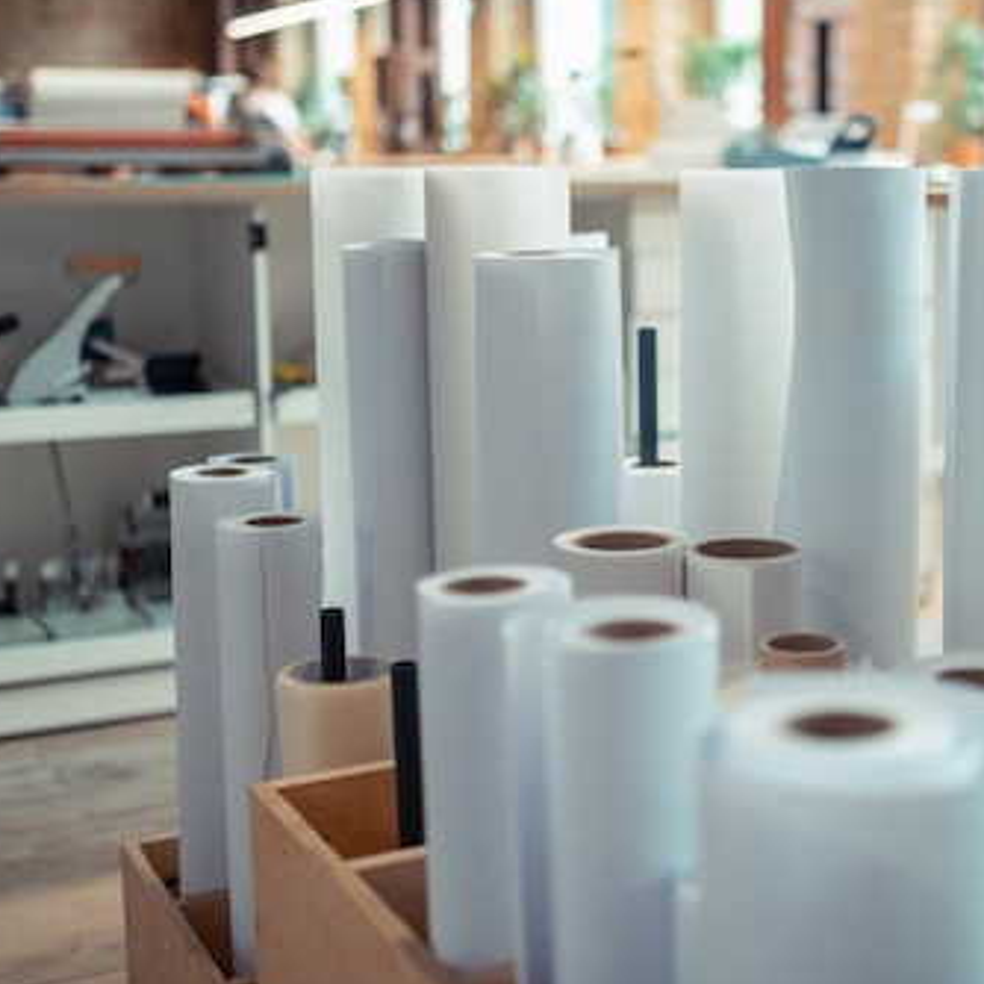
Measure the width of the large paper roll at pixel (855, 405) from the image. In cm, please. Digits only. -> 14.3
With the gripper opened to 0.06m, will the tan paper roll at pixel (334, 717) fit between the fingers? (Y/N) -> N.
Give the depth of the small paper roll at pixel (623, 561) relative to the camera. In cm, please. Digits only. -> 311.4
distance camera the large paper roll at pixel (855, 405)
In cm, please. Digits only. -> 311.6
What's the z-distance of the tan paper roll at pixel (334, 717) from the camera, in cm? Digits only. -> 335.6
